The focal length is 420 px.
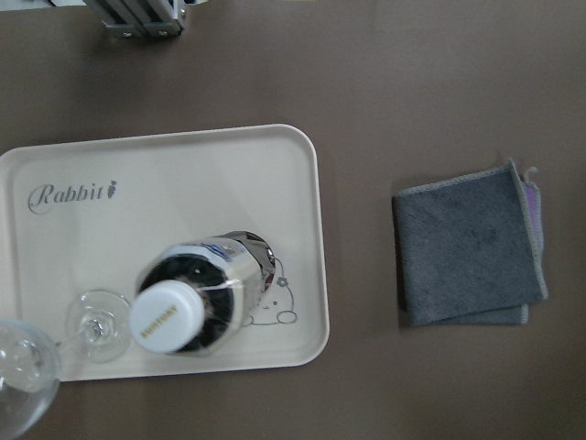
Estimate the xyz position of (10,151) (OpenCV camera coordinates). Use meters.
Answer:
(-0.265, -0.062, 0.394)

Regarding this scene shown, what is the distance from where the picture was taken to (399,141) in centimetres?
38.9

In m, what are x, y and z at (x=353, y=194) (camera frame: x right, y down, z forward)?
(0.055, -0.022, 0.391)

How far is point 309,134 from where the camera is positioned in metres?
0.39

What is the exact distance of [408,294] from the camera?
374 millimetres

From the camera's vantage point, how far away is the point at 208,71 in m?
0.40

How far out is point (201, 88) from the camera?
0.40 m

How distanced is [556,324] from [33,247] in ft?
1.60

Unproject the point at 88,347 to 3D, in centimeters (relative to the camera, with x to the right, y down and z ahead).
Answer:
(-19.2, 12.1, 39.5)

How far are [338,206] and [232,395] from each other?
0.661ft

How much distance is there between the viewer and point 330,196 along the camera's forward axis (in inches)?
15.41

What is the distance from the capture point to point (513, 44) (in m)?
0.39

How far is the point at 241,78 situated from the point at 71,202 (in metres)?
0.20

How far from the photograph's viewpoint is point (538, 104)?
385mm

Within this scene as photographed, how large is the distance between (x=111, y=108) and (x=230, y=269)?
0.776 ft

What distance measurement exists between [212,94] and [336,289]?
0.21 metres

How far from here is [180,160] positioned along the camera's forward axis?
0.39 m

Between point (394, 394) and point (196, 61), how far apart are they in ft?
1.18
